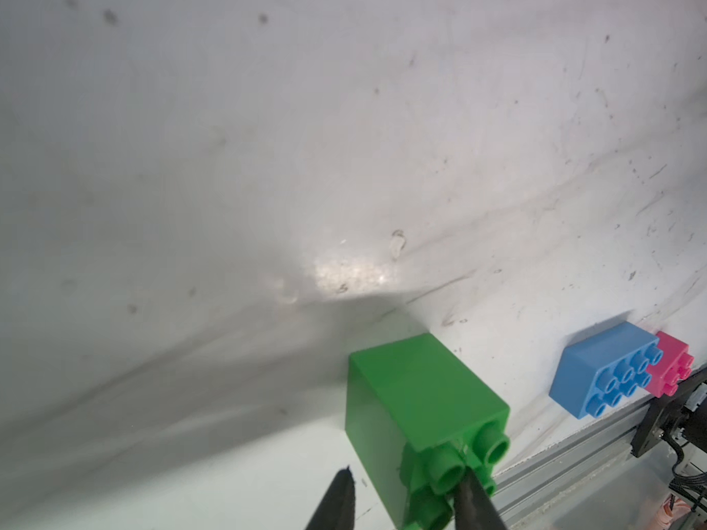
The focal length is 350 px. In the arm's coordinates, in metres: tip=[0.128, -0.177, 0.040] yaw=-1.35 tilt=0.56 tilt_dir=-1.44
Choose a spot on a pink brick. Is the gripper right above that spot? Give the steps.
Pink brick: pixel (671, 371)
Going straight down, the gripper lands at: (370, 451)
Error right in the picture: about 0.233 m
Error up in the picture: about -0.079 m (measured in the arm's xy plane; from this camera angle, the point appears above the landing spot)
Picture right, in the arm's axes = (cos(yaw), sin(yaw)) = (cos(-1.35), sin(-1.35)) = (0.219, -0.976)
Picture up, in the arm's axes = (-sin(yaw), cos(yaw)) = (0.976, 0.219)
Move = error right * picture right + error up * picture up = 0.233 * (0.219, -0.976) + (-0.079) * (0.976, 0.219) = (-0.026, -0.245) m
New position = tip + move = (0.128, -0.177) + (-0.026, -0.245) = (0.102, -0.422) m
Length of the move = sqrt((-0.026)^2 + (-0.245)^2) = 0.246 m
Lined up (within 0.02 m)? 0.246 >= 0.02, so no
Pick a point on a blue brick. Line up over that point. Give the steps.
Blue brick: pixel (603, 365)
Going straight down, the gripper lands at: (370, 451)
Error right in the picture: about 0.132 m
Error up in the picture: about -0.030 m (measured in the arm's xy plane; from this camera angle, the point appears above the landing spot)
Picture right, in the arm's axes = (cos(yaw), sin(yaw)) = (cos(-1.35), sin(-1.35)) = (0.219, -0.976)
Picture up, in the arm's axes = (-sin(yaw), cos(yaw)) = (0.976, 0.219)
Move = error right * picture right + error up * picture up = 0.132 * (0.219, -0.976) + (-0.030) * (0.976, 0.219) = (0.000, -0.135) m
New position = tip + move = (0.128, -0.177) + (0.000, -0.135) = (0.128, -0.312) m
Length of the move = sqrt(0.000^2 + (-0.135)^2) = 0.135 m
Lined up already (within 0.02 m)? 0.135 >= 0.02, so no
